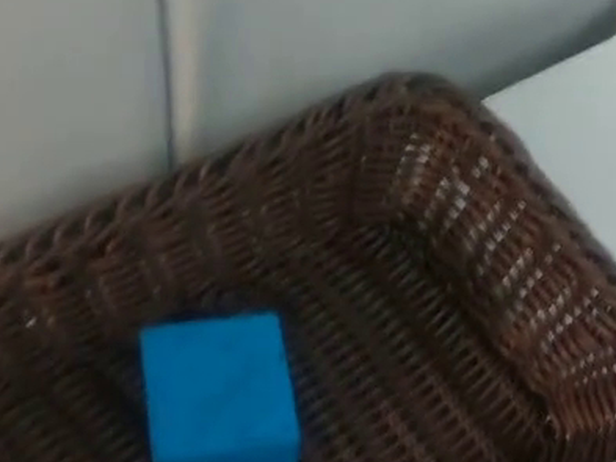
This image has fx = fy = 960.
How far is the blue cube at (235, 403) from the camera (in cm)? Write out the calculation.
Actual size ≈ 4.8 cm
Edges: (150, 414), (293, 396)
Apparent size = √((293 - 150)² + (414 - 396)²) = 144 px
Distance from the camera = focal length · actual size / apparent size = 960 · 4.8 / 144 = 32.0 cm
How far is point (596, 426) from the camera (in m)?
0.374
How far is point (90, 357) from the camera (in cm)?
38.6
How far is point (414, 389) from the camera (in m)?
0.396
